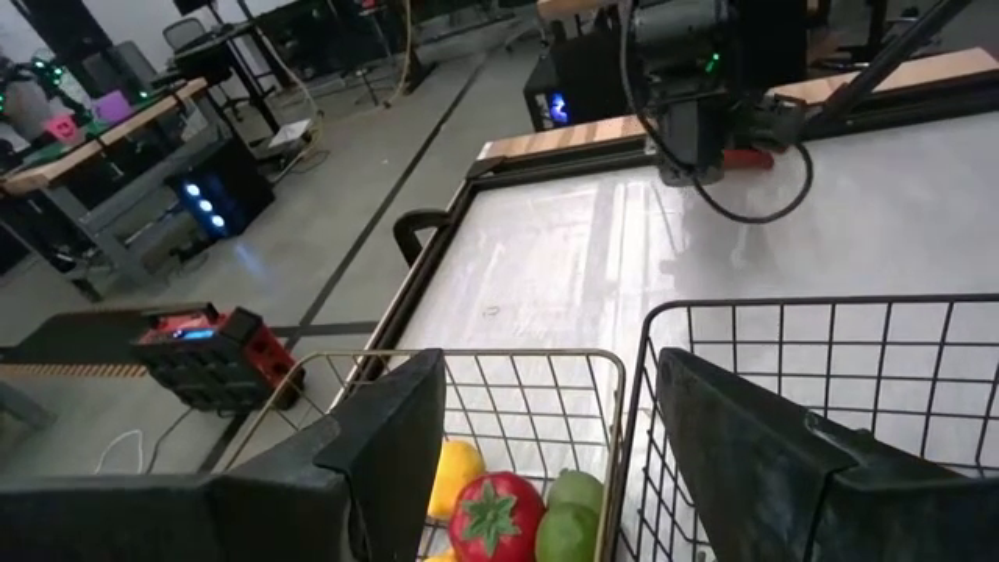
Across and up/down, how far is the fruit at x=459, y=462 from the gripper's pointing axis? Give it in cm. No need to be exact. Shift 5 cm left and 21 cm down.
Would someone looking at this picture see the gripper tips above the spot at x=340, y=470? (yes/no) Yes.
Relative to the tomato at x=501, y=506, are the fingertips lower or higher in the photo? The fingertips are higher in the photo.
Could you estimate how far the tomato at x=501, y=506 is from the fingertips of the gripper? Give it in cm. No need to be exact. About 26 cm from the tomato at x=501, y=506.
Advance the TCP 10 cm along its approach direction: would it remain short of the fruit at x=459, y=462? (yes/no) Yes.
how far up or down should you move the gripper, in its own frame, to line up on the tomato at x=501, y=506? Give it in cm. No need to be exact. Move the gripper 20 cm down.
